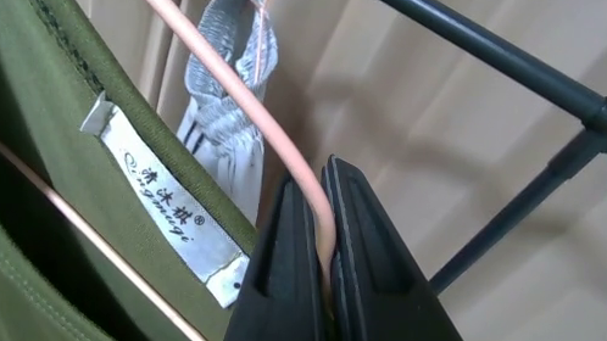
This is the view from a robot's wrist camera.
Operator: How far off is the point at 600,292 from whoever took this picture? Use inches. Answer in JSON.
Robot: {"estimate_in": 24.8}
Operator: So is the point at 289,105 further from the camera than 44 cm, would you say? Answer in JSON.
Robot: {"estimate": true}
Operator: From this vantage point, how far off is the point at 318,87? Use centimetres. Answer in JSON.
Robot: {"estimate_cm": 65.9}
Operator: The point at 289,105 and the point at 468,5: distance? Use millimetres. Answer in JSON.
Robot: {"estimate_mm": 312}
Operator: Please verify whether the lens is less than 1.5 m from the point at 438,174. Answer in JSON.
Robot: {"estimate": true}
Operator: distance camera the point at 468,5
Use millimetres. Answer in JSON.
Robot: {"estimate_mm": 512}
